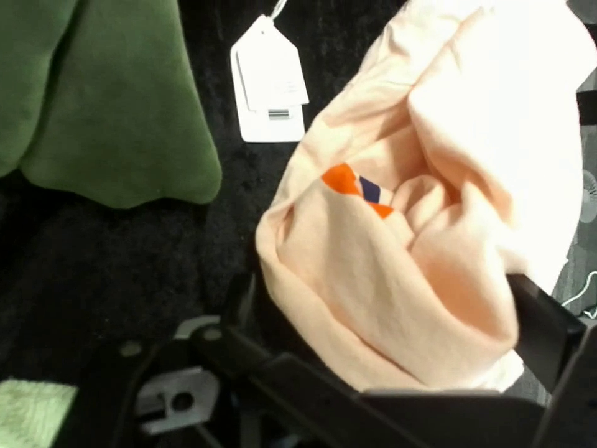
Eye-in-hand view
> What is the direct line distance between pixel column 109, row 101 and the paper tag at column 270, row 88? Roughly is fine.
8 centimetres
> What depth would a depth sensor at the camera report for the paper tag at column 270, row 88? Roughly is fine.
Somewhere near 20 centimetres.
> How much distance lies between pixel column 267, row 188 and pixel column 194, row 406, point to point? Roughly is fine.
The distance is about 11 centimetres.
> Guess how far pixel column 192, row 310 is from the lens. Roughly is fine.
It's about 18 centimetres away.
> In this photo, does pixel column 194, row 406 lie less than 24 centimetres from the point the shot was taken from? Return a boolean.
True
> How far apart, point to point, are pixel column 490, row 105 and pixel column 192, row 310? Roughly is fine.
I get 15 centimetres.
